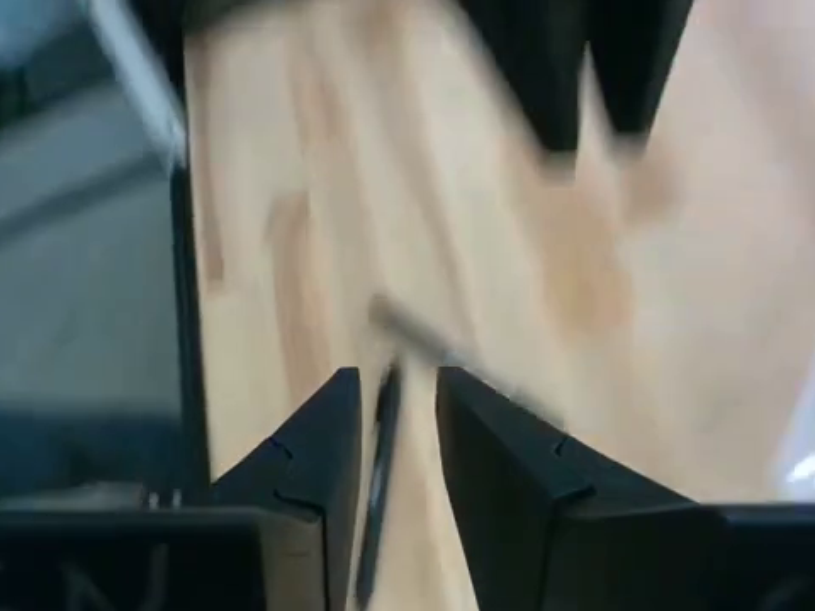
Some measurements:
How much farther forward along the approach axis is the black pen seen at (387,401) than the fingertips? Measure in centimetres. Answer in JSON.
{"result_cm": 19.9}
